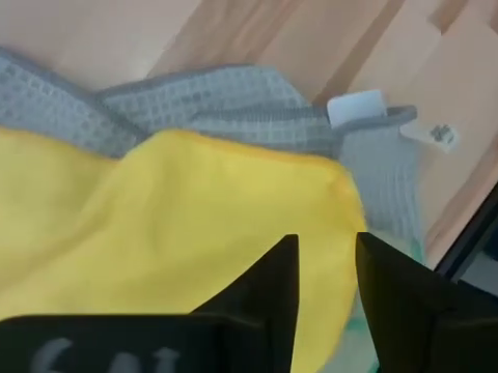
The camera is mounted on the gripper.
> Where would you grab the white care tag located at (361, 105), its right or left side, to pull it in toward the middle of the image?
left
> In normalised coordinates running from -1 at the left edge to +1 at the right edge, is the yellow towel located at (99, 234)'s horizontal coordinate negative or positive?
negative
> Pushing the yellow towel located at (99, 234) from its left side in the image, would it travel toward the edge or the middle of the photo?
the middle
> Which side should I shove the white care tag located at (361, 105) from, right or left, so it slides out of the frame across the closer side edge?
left
